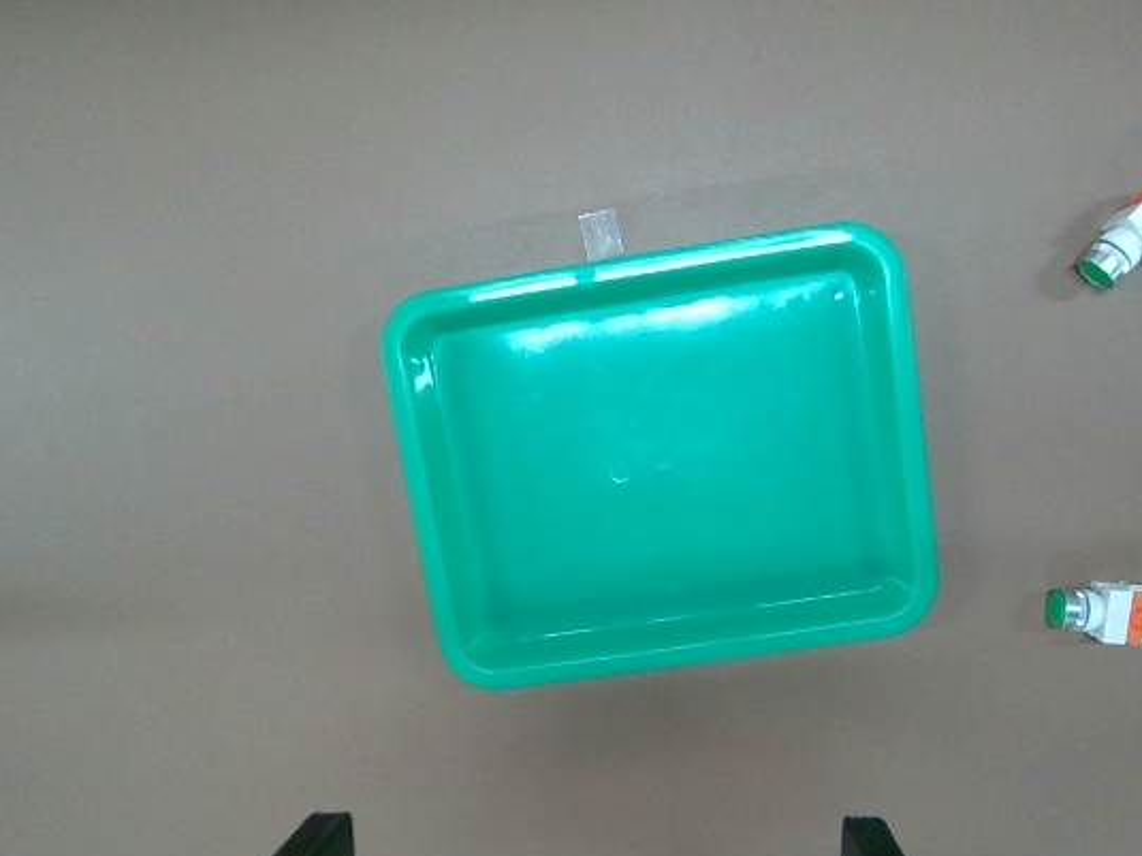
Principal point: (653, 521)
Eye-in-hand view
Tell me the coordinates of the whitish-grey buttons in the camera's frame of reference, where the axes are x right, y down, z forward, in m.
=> (0.308, 0.063, 0.553)
